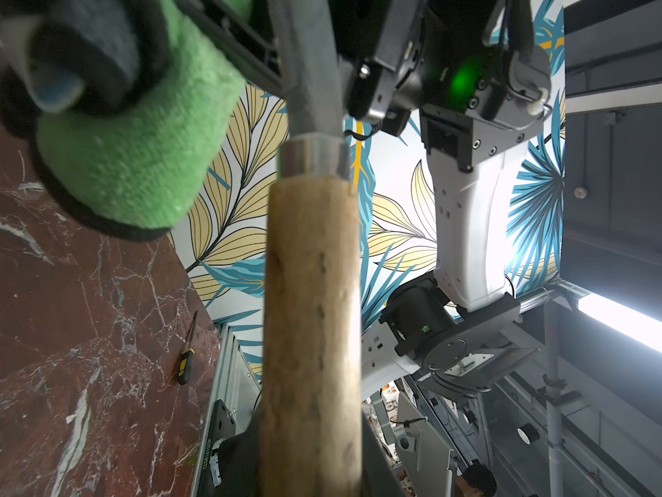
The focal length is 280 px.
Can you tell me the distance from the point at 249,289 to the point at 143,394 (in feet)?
1.204

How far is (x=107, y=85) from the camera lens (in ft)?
0.208

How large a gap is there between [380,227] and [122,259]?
53.5cm

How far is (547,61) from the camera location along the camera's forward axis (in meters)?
0.191

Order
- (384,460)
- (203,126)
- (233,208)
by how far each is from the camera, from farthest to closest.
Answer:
(233,208), (203,126), (384,460)

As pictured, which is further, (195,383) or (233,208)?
(233,208)

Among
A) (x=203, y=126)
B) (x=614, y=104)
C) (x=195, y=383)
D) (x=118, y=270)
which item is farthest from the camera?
(x=614, y=104)

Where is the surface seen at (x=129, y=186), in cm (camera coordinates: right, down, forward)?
(-5.9, -1.7, 7.6)

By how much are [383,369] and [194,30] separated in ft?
1.190

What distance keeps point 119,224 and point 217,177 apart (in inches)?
21.49

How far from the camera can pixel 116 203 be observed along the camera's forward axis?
0.076 meters

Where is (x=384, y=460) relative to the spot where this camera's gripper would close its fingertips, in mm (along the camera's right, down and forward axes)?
(20, -7, -32)

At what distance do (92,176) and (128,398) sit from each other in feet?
1.076

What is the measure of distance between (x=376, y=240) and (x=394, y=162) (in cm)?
17.8

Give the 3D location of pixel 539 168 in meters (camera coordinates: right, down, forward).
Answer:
(0.514, -0.187, 0.740)

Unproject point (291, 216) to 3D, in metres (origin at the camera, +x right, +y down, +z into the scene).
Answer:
(-0.008, -0.006, 0.055)

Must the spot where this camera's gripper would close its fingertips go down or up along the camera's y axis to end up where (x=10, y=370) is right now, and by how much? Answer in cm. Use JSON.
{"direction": "down", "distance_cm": 3.6}

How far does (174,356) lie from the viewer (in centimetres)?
41.6

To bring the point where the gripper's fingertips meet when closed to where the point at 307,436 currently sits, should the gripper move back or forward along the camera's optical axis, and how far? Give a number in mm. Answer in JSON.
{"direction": "back", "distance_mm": 42}

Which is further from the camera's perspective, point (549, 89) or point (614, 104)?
point (614, 104)

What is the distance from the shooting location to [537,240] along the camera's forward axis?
820mm

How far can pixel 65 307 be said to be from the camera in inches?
9.95

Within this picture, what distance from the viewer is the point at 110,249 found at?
1.140 feet

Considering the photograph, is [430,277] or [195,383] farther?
[195,383]

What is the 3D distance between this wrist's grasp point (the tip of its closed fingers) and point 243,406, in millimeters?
608

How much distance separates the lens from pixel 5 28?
0.057 meters

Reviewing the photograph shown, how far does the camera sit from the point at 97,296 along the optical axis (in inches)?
11.78
